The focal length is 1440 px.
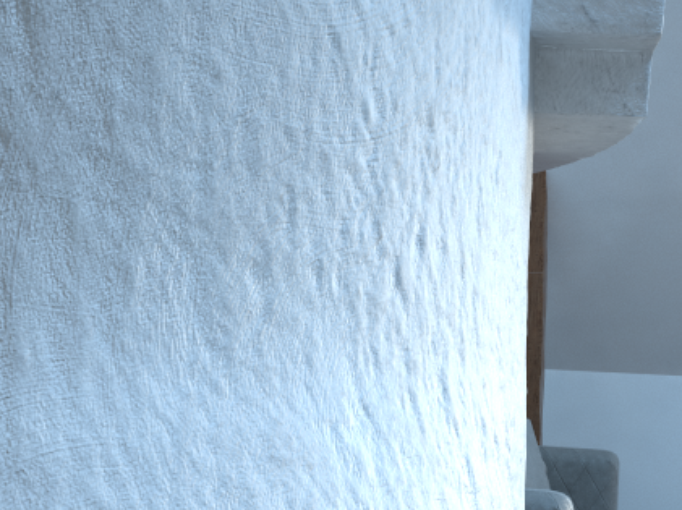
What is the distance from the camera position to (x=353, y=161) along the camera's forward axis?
153 centimetres

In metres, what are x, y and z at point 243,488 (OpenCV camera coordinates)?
(-0.09, 0.21, 1.30)

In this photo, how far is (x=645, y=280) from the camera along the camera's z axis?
269 inches

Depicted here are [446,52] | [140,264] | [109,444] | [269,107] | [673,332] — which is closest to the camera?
[109,444]

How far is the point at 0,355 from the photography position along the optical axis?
1.20 m

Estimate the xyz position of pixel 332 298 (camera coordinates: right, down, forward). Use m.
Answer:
(-0.01, 0.05, 1.49)

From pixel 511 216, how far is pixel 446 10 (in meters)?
0.36

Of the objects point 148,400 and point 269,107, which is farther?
point 269,107

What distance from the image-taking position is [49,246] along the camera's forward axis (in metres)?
1.25

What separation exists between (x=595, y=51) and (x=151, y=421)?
1.13 metres

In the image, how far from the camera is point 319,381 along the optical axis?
4.75ft

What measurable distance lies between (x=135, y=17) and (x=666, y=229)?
5.58 metres

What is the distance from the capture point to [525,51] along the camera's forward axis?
6.62 feet

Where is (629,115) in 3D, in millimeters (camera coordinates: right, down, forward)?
(432, -208, 2156)

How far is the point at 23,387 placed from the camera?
1.20m

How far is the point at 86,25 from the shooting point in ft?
4.23

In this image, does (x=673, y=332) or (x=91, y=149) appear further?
(x=673, y=332)

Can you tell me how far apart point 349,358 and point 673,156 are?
515 centimetres

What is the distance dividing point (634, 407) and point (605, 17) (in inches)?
211

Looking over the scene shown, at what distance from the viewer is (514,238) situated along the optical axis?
6.47 ft

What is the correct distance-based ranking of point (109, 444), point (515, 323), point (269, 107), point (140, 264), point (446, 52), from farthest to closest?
point (515, 323), point (446, 52), point (269, 107), point (140, 264), point (109, 444)

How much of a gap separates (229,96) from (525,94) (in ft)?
2.38

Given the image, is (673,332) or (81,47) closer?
(81,47)
